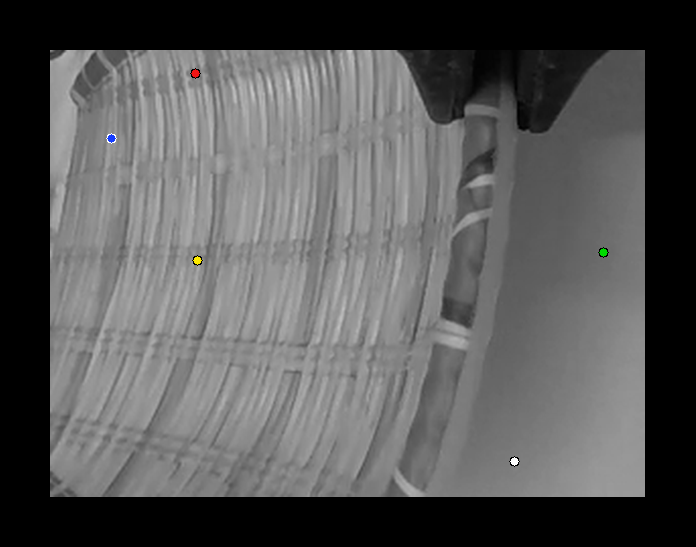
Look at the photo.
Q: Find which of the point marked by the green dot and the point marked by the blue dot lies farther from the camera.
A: The point marked by the blue dot
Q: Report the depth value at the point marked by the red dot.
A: 22.1 centimetres
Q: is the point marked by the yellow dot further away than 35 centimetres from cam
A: Nope
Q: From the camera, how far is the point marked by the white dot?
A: 17.2 centimetres
